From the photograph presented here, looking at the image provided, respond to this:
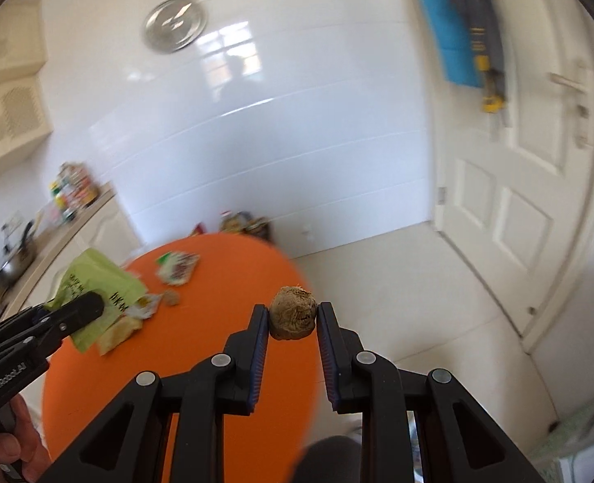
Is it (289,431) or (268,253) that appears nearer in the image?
(289,431)

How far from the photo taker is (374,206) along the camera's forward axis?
4.623 feet

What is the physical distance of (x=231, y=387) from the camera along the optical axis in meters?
0.068

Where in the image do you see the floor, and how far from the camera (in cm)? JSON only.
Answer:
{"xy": [410, 287], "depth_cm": 113.9}

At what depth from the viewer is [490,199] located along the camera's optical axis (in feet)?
2.760

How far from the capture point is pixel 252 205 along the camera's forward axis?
1.325m

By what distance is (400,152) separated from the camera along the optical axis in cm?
123.7

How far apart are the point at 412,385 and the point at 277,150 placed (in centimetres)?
122.2

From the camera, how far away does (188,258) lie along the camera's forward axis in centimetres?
43.7

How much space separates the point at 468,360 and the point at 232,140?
1.432 m

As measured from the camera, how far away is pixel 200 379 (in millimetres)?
66

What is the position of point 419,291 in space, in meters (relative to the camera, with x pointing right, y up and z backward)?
(0.592, -0.238, -1.106)

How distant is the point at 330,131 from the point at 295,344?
3.642 ft

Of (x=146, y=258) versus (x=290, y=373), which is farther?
(x=146, y=258)

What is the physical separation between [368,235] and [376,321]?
2.056ft

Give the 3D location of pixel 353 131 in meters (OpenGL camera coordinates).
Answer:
(0.285, 0.551, -1.159)

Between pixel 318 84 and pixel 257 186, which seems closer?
pixel 318 84

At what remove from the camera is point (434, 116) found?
1.045 metres
